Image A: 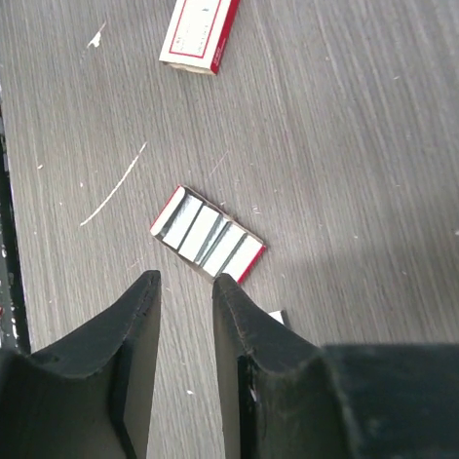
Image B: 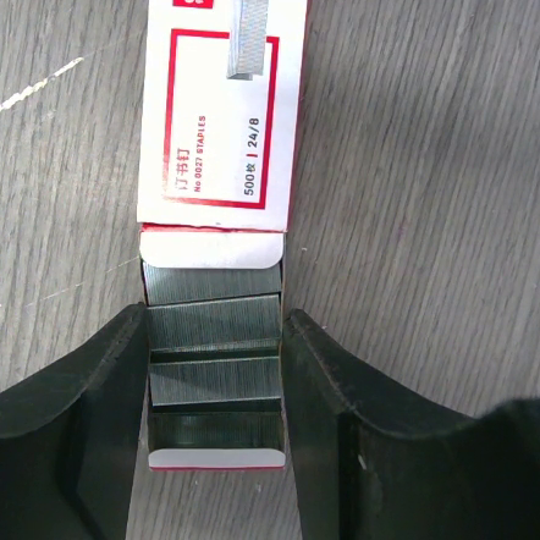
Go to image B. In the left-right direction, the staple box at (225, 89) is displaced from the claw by 0.004 m to the right.
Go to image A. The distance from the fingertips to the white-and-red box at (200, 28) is 0.201 m.
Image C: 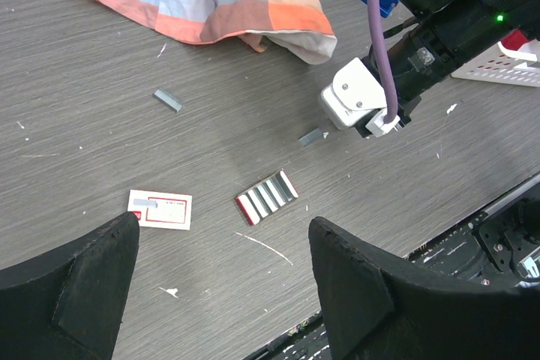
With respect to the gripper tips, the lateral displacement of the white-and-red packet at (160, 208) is 0.070 m to the left.
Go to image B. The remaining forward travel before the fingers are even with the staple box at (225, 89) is 0.033 m.
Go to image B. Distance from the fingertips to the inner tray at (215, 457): 0.039 m.
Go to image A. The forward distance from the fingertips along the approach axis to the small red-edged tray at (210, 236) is 0.091 m.
